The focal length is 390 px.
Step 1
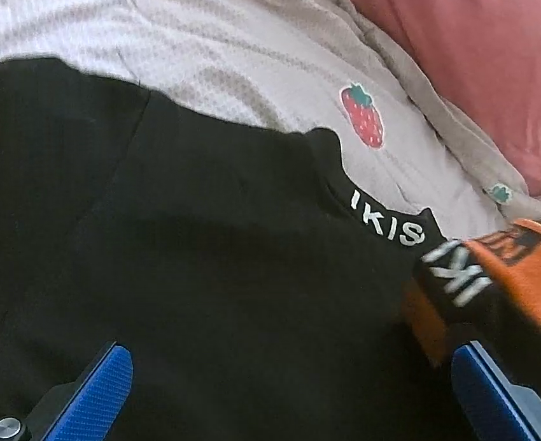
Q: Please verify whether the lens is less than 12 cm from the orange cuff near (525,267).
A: No.
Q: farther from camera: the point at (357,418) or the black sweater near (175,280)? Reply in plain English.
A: It would be the point at (357,418).
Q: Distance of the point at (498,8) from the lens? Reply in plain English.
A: 34.8 cm, roughly.
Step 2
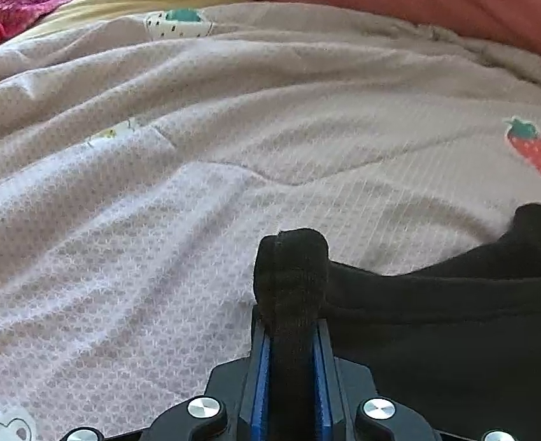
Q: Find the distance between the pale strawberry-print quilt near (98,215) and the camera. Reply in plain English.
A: Approximately 18.2 cm.
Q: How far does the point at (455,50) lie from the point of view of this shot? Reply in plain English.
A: 33.9 cm, roughly.
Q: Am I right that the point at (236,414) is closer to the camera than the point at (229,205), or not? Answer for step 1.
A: Yes.
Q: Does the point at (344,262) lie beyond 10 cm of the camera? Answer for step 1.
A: Yes.
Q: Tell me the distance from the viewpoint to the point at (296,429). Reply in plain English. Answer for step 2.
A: Looks like 9.4 cm.
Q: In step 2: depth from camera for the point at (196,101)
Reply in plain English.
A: 23.5 cm.
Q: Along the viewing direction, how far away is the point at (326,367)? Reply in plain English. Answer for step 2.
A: Somewhere near 9.0 cm.
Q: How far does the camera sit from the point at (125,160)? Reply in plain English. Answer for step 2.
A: 19.9 cm, roughly.
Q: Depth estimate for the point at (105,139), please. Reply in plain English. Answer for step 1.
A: About 15.2 cm.
